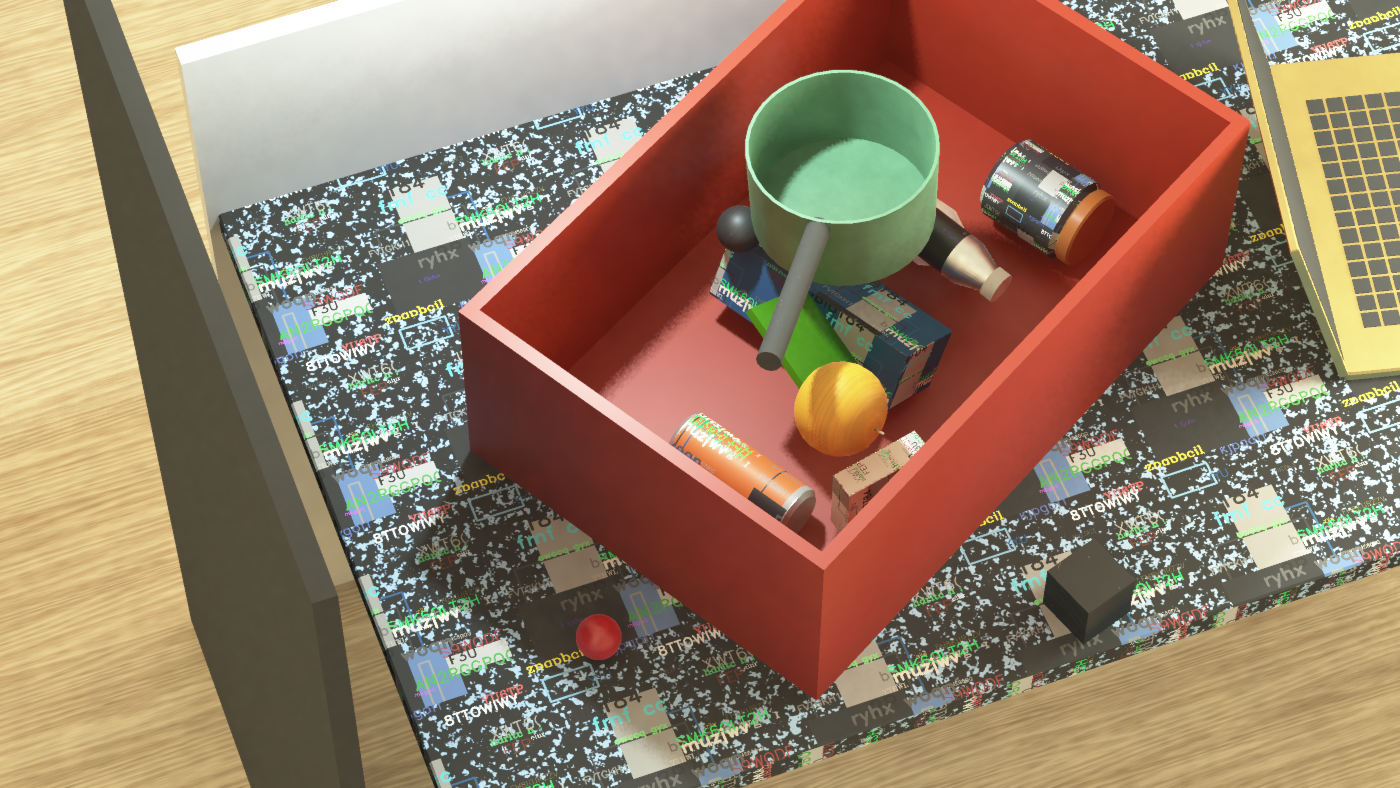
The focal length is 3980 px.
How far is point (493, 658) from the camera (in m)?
3.460
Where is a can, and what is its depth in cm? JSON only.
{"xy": [745, 470], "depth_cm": 350.1}
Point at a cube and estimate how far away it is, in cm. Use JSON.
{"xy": [1088, 591], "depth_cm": 343.6}
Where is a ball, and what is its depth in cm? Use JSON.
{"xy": [737, 229], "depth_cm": 355.0}
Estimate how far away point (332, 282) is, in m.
3.678
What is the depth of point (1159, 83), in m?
3.540
